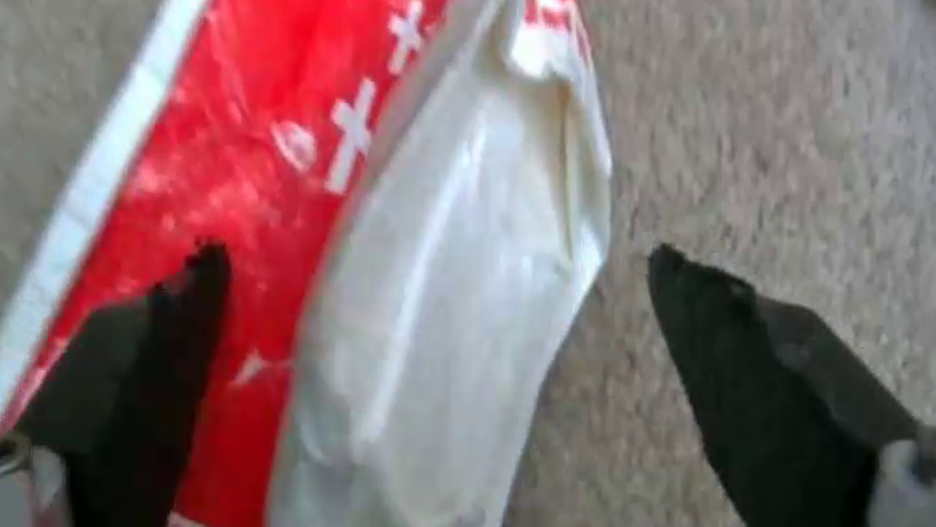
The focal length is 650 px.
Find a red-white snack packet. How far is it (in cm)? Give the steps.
Position in the image: (304, 26)
Endpoints: (75, 173), (535, 397)
Apparent span = sqrt((535 - 75)**2 + (397 - 173)**2) = 512 px
Physical span ~ 9.6 cm
Distance = focal length * physical span / apparent span = 650 * 9.6 / 512 = 12.2 cm
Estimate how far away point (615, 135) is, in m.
0.16
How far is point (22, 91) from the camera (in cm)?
13.9
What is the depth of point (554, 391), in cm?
14.5
